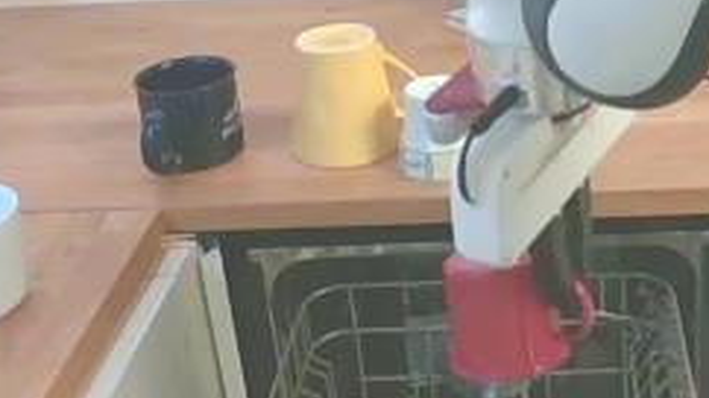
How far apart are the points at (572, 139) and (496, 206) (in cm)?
9.1
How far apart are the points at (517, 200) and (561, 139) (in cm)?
6.4
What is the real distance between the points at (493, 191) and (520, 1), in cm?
11.3
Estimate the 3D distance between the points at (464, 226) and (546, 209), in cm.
5.9
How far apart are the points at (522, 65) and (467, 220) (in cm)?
10.0
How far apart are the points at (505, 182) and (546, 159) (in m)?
0.055
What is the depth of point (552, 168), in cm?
73.3
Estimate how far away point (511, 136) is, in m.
0.694
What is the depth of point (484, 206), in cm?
69.3
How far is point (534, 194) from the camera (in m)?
0.718
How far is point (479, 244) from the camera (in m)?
0.709
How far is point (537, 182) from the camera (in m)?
0.719
